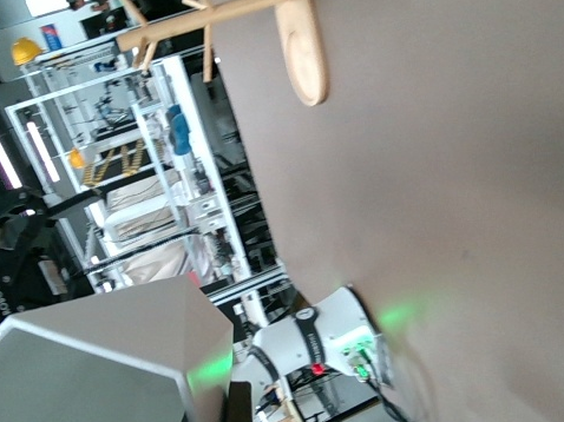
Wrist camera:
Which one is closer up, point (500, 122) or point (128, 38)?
point (500, 122)
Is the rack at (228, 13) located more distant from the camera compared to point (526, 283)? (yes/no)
yes
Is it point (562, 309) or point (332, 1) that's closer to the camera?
point (562, 309)
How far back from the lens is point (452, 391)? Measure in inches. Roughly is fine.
30 inches
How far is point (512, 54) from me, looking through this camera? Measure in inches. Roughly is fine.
16 inches
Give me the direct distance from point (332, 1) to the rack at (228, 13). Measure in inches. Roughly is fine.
7 inches
